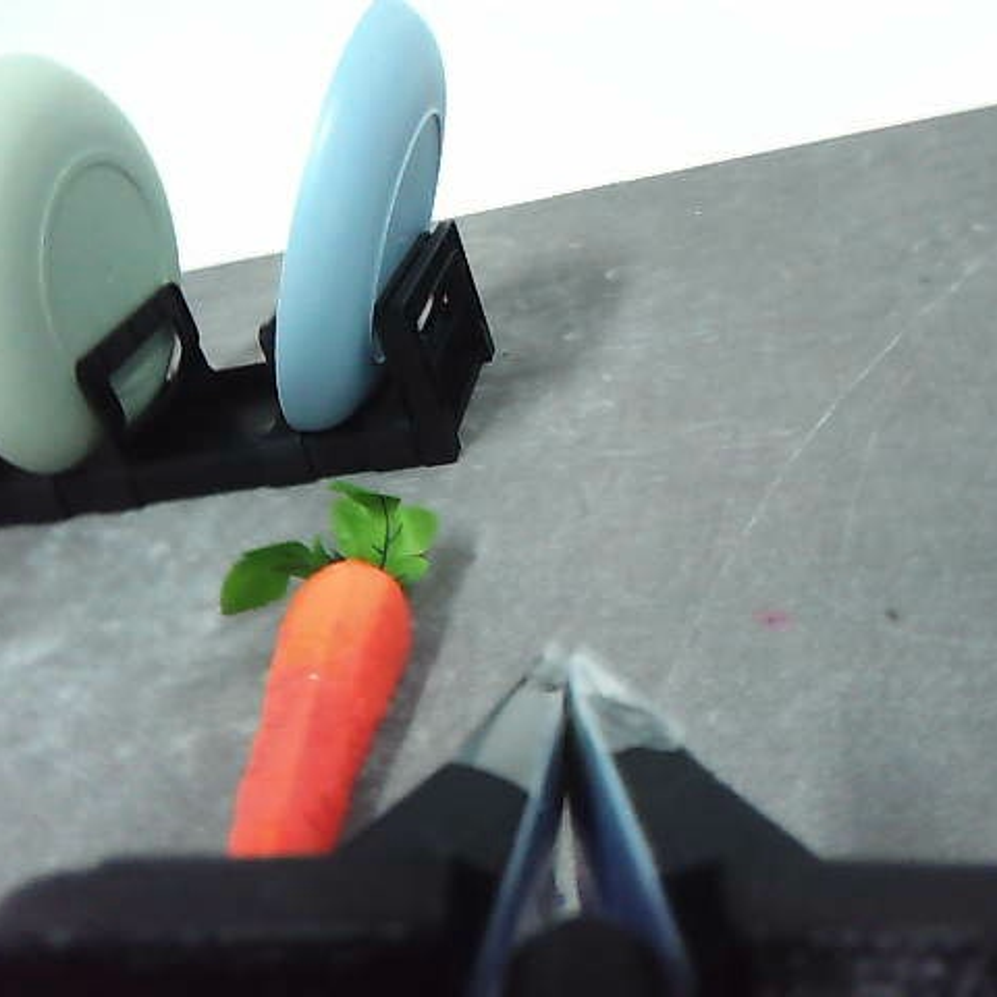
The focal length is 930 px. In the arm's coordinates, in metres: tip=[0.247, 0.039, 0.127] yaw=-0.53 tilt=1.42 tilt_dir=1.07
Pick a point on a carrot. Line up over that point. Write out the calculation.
Carrot: pixel (320, 696)
Spot straight below the gripper: below the picture
Offset right in the picture ≈ -0.094 m
Offset up in the picture ≈ 0.109 m
Picture right, in the arm's axes = (cos(yaw), sin(yaw)) = (cos(-0.53), sin(-0.53)) = (0.863, -0.506)
Picture up, in the arm's axes = (-sin(yaw), cos(yaw)) = (0.506, 0.863)
Move = offset right × picture right + offset up × picture up = -0.094 × (0.863, -0.506) + 0.109 × (0.506, 0.863) = (-0.026, 0.142) m
Goal = tip + move = (0.247, 0.039) + (-0.026, 0.142) = (0.221, 0.181) m
Length of the move = √((-0.026)² + 0.142²) = 0.144 m
Lined up to begin with (within 0.02 m)? 0.144 ≥ 0.02, so no
